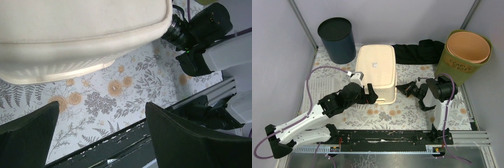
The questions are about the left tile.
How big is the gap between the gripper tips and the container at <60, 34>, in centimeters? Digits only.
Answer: 7.5
